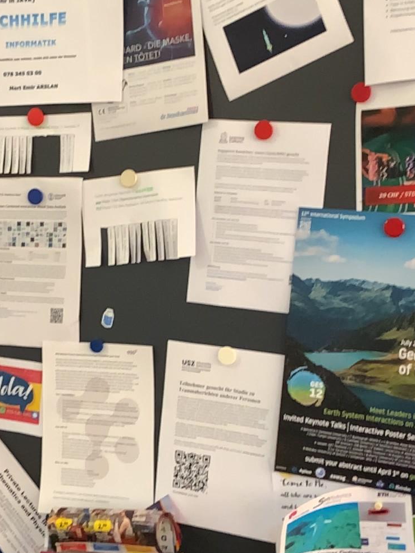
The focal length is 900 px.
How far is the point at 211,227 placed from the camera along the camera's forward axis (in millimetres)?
1434

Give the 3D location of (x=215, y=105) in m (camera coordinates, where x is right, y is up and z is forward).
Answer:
(0.01, 0.27, 1.43)

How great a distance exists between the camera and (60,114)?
153 centimetres

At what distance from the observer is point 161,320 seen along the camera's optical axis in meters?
1.47

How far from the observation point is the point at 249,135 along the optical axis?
4.63ft

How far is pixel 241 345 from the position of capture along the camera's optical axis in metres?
1.43

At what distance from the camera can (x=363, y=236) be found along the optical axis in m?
1.36

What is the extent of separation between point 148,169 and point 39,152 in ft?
0.69

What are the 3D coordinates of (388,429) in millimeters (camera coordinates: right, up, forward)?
(272, -230, 1354)

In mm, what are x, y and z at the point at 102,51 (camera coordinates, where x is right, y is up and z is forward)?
(-176, 379, 1500)

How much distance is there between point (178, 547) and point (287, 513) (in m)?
0.21

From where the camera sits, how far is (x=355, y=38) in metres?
1.36

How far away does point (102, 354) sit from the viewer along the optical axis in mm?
1515

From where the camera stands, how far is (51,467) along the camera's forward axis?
5.10 feet

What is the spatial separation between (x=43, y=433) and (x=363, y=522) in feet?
1.85
